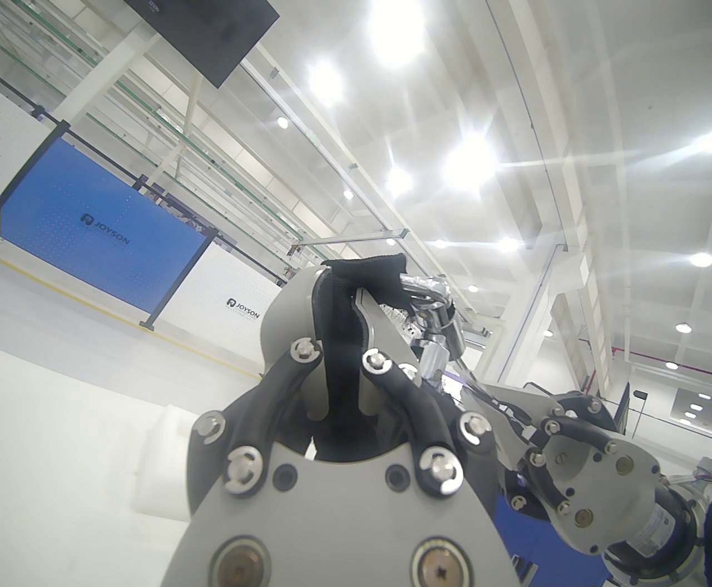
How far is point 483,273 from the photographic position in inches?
220.22

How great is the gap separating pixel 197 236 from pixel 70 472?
2795 mm

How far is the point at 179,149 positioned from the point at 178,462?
6.995m

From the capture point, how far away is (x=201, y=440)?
0.070 m

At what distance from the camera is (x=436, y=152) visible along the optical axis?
4020 mm

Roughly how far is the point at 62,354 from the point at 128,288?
1.178 m

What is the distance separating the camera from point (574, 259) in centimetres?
398.1

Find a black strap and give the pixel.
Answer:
(339,334)

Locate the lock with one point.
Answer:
(431,313)

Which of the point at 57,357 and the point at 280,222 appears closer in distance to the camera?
the point at 57,357

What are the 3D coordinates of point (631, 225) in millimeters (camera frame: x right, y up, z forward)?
(4160, 995, 3579)

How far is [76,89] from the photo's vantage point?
210.7cm

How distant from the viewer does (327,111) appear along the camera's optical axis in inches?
163.98

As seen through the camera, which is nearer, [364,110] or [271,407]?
[271,407]

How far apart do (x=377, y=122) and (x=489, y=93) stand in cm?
156.6

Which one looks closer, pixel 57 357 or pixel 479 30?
pixel 57 357

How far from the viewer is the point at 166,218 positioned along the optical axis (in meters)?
2.503

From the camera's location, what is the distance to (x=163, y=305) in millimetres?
2639

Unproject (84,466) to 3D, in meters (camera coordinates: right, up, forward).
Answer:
(-0.289, -0.191, 0.267)
